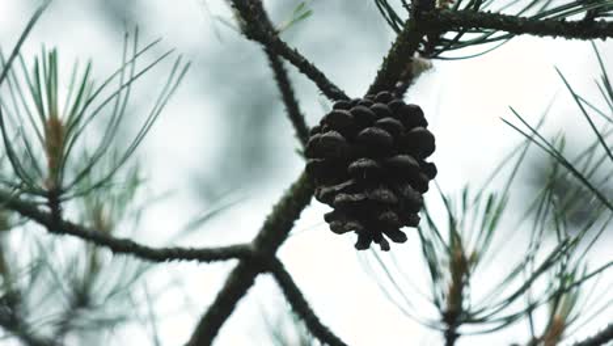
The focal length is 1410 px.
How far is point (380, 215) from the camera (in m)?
0.476
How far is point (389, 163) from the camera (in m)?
0.483
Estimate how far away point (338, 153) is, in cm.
48.0
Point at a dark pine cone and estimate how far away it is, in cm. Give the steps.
Position in the image: (372, 167)
Edge pixels: (367, 248), (372, 96)
Span in the image = √((372 − 367)² + (248 − 96)²) = 152 px
Actual span ≈ 5.2 cm
Distance = focal length × actual span ÷ span in the image = 1410 × 5.2 ÷ 152 = 48.2 cm
